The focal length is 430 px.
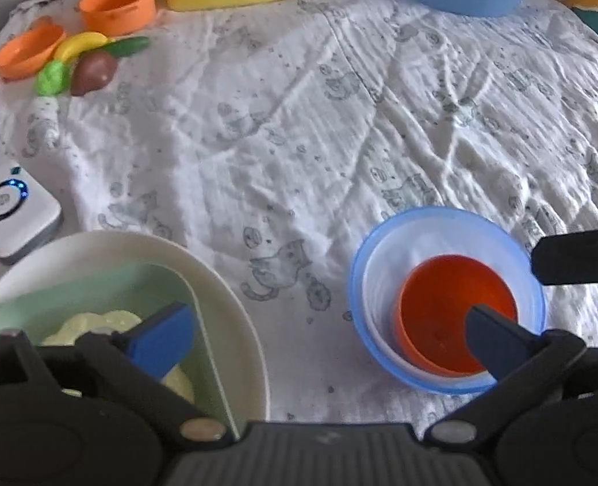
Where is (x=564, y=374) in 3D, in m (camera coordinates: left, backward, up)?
(-0.055, -0.074, -0.029)

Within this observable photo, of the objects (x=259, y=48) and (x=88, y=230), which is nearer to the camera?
(x=88, y=230)

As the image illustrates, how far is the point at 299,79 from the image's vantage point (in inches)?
13.97

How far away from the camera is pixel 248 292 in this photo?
0.789 feet

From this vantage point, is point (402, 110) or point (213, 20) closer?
point (402, 110)

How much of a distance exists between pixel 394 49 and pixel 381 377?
0.319 meters

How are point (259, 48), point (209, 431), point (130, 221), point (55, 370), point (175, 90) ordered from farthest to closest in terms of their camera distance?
1. point (259, 48)
2. point (175, 90)
3. point (130, 221)
4. point (55, 370)
5. point (209, 431)

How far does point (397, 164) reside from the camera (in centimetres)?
30.2

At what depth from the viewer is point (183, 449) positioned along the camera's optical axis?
6.0 centimetres

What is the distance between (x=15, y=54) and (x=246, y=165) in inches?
13.48

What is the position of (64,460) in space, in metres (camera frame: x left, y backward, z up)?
(0.035, -0.051, -0.033)

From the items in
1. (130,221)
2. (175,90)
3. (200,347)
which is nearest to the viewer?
(200,347)

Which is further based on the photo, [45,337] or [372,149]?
[372,149]

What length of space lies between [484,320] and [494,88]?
0.319 metres

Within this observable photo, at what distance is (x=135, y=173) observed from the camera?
0.962 ft

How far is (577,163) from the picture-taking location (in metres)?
0.303

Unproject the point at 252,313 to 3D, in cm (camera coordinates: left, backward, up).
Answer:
(2.6, -23.4, -3.9)

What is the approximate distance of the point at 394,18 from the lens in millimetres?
422

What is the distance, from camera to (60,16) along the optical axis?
16.68 inches

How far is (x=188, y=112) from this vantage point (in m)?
0.323

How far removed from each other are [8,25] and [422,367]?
2.017ft

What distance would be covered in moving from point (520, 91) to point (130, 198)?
36.2 centimetres

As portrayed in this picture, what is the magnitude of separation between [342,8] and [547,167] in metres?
0.278
